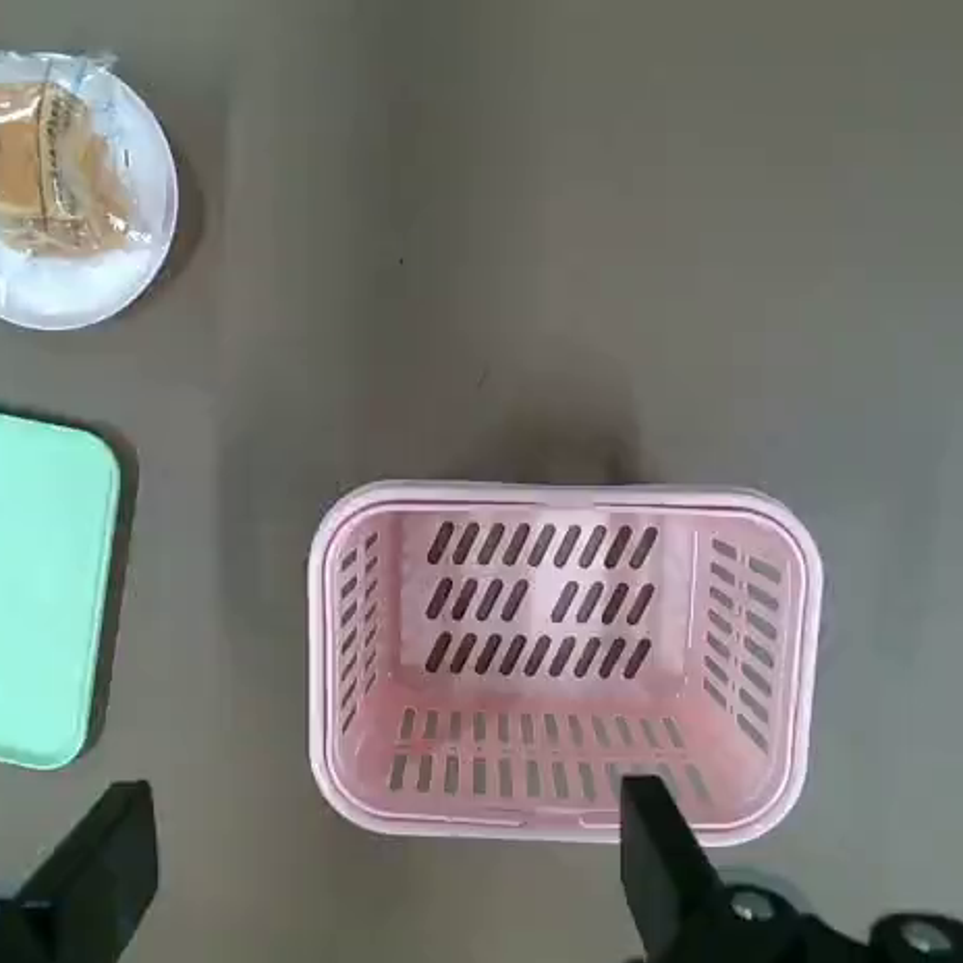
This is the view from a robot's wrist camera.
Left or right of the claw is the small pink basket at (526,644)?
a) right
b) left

a)

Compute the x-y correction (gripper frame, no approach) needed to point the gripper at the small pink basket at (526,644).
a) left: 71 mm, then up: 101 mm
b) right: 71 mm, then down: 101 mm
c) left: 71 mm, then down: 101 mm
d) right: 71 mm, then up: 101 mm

b)

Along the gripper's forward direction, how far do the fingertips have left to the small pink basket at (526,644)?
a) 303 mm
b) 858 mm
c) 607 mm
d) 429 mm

d)

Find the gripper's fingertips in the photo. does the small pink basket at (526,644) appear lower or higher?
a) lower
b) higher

b)

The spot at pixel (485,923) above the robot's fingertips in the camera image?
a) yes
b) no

b)

